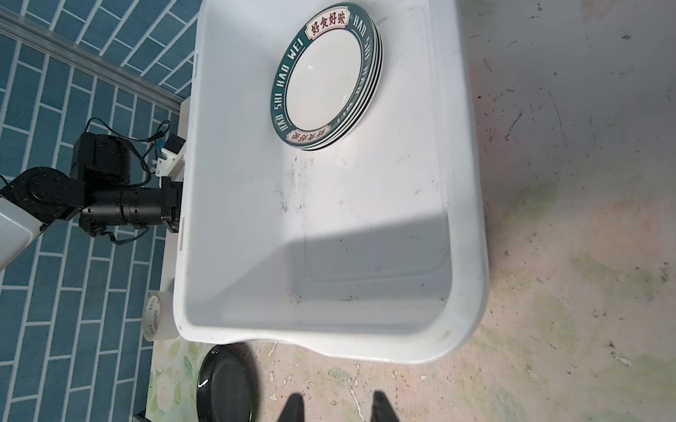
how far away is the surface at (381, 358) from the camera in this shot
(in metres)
0.168 metres

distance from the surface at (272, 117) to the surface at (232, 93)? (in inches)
2.5 inches

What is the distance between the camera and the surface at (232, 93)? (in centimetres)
41.7 centimetres

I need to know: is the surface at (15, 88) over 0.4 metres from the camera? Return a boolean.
True

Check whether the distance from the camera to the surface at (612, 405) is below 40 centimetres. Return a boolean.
True

